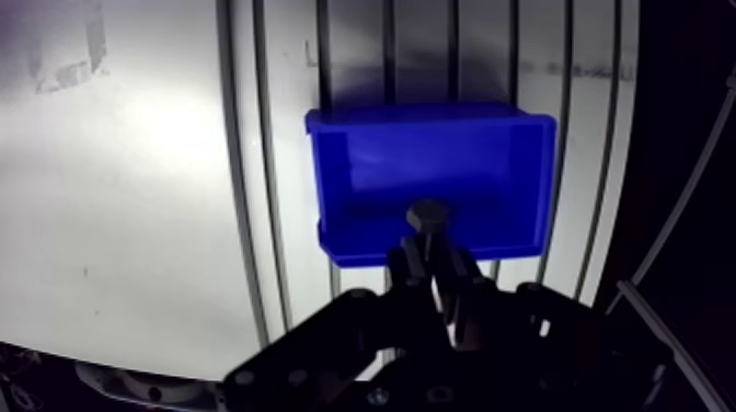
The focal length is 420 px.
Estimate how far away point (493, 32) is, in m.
0.293
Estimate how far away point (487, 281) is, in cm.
13.6
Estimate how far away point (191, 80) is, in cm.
30.3
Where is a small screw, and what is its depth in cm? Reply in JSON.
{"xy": [379, 395], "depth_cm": 9.0}
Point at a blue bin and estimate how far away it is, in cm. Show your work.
Pixel: (463, 155)
Edges: (317, 189), (552, 176)
Size in the image = sqrt((552 - 317)^2 + (189 - 176)^2) = 235 px
Real size: about 17.0 cm
Distance from the camera = focal length * real size / size in the image = 420 * 17.0 / 235 = 30.4 cm
